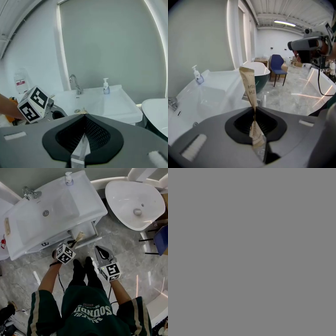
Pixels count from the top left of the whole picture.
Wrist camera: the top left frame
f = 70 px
Need depth of the white sink at 116,104 from the camera.
It's 0.449 meters away.
Need depth of the soap bottle at 106,86 from the camera.
It's 0.655 meters away.
Need depth of pixel 32,67 from the camera.
It's 1.109 meters away.
Need depth of the faucet at 78,90 from the camera.
It's 0.801 meters away.
Need depth of pixel 67,78 from the camera.
It's 1.057 meters away.
Need depth of pixel 55,40 from the camera.
It's 0.838 meters away.
Estimate depth: pixel 117,63.
It's 0.792 meters away.
